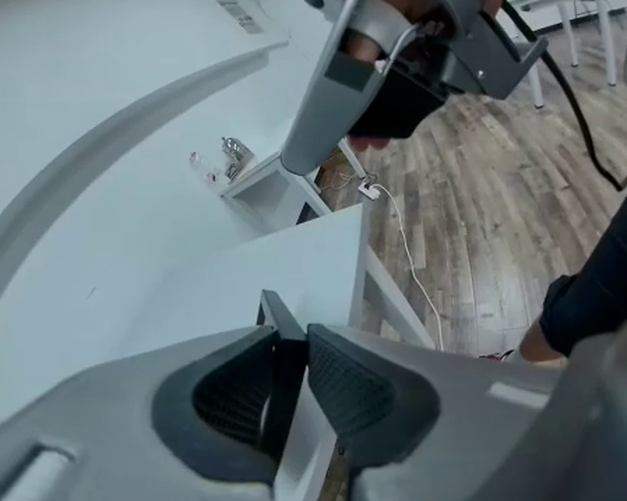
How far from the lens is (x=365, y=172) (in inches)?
67.40

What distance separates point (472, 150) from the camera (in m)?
1.127

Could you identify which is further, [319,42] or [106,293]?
[319,42]

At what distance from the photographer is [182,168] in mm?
1038

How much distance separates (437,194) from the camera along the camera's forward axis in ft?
3.756

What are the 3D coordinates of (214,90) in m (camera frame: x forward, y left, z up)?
(1.232, 0.749, 1.227)

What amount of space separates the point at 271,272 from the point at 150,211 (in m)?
0.961

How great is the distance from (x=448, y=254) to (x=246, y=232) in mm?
1179

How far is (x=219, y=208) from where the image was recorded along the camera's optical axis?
3.997 ft

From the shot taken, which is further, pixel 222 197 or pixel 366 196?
pixel 366 196

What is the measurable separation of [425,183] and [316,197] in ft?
2.440

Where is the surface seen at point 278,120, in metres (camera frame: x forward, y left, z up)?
(1.751, 0.318, 1.232)

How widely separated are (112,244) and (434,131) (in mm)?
2308

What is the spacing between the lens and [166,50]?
0.810 meters

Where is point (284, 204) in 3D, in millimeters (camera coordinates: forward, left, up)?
(1636, 232, 368)

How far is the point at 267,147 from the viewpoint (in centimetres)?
114.5

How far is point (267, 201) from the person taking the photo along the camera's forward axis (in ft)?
4.936

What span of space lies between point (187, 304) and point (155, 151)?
0.988 m

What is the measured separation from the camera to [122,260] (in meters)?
0.771

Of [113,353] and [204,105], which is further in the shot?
[204,105]

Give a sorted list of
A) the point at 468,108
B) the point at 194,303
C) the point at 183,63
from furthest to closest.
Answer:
the point at 468,108 → the point at 183,63 → the point at 194,303

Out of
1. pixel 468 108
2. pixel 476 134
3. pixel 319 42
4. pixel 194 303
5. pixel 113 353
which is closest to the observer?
pixel 194 303

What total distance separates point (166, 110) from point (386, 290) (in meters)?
1.514
